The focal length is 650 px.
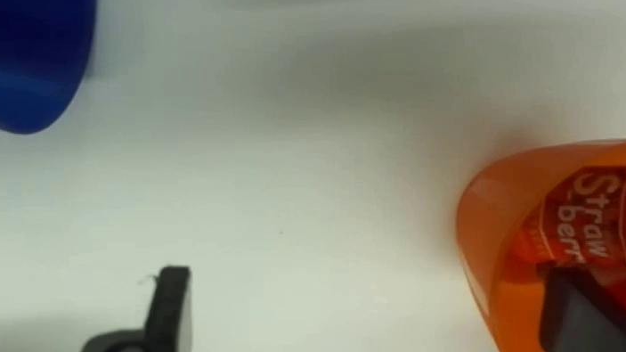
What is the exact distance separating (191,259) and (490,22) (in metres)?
0.135

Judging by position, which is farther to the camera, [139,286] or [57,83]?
[139,286]

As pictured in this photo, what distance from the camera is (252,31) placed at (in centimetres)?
22.9

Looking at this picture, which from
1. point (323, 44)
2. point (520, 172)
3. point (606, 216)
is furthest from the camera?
point (323, 44)

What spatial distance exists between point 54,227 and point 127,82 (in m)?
0.062

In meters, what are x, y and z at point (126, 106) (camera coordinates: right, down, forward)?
(-0.067, -0.025, 0.230)

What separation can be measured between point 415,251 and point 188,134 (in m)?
0.095

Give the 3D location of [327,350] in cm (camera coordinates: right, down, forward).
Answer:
(0.5, 6.8, 25.4)

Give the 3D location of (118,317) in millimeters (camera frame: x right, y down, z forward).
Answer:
(-75, 55, 245)

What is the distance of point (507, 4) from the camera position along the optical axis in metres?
0.235

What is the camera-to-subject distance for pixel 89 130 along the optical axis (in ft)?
0.756

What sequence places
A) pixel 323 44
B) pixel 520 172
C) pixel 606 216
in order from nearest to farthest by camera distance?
1. pixel 606 216
2. pixel 520 172
3. pixel 323 44

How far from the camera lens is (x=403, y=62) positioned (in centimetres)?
23.5

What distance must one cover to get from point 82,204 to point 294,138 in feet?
0.270

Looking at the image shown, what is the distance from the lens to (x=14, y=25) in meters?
0.203

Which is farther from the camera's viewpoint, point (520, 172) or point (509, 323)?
point (520, 172)

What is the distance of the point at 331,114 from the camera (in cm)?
23.7

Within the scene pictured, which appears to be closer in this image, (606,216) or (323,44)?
(606,216)

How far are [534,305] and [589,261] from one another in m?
0.018

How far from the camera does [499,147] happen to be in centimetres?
24.4

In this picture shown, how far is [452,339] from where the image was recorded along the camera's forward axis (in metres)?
0.257

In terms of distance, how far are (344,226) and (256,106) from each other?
0.055m

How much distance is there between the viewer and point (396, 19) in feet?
0.762
